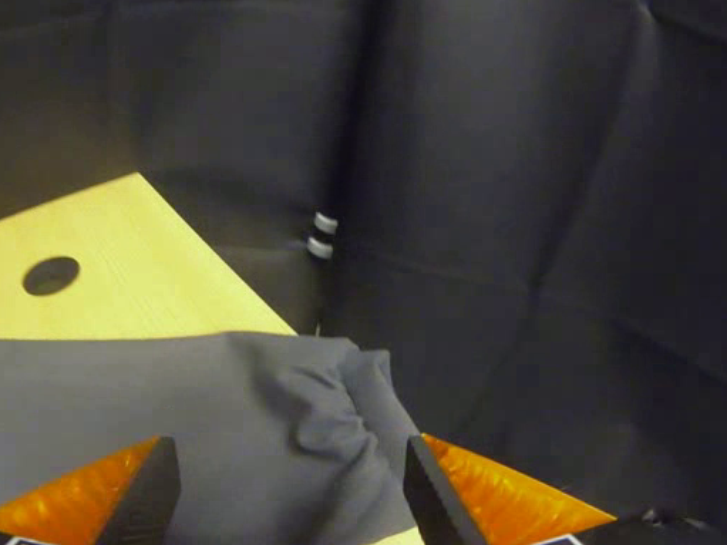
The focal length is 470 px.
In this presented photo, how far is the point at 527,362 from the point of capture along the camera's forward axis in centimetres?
56.3

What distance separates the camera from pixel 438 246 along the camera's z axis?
1.780 feet

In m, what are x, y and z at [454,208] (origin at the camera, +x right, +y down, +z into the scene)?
(0.107, -0.082, 0.518)

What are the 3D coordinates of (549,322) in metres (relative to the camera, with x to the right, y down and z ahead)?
(0.235, 0.072, 0.538)

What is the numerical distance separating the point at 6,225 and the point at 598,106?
0.67 meters

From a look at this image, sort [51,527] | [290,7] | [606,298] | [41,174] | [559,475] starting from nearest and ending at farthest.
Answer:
[51,527], [41,174], [290,7], [606,298], [559,475]

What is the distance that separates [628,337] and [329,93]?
52.2 centimetres

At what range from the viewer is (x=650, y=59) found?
0.39 meters

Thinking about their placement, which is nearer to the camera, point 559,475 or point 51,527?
point 51,527

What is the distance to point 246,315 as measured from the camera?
0.34 meters

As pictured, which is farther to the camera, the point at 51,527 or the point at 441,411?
the point at 441,411

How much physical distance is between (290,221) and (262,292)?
128mm

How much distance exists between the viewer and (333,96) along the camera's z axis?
55.3 centimetres

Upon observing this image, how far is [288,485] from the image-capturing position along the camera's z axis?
0.21m

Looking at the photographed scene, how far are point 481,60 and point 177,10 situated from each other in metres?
0.33

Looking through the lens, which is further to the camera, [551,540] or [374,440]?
[374,440]

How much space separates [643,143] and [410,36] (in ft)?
0.98

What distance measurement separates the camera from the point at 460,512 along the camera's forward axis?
0.10 m

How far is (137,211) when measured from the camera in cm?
43.2

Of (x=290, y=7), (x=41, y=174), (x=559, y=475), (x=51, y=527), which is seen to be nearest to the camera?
(x=51, y=527)

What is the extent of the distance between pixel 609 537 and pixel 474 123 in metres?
0.48

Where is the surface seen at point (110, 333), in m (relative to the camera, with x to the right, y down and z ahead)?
(-0.190, 0.056, 0.305)

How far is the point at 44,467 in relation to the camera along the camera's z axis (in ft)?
0.65
